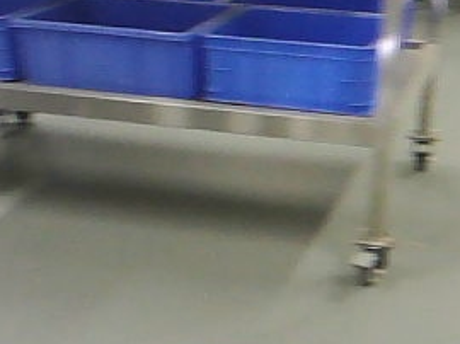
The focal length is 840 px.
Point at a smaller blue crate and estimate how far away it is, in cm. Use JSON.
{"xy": [273, 57], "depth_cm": 195.7}
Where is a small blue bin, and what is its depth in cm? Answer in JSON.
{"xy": [96, 43], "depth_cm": 204.9}
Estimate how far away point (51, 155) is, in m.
2.74
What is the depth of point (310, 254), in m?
2.14
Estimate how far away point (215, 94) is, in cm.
204.3
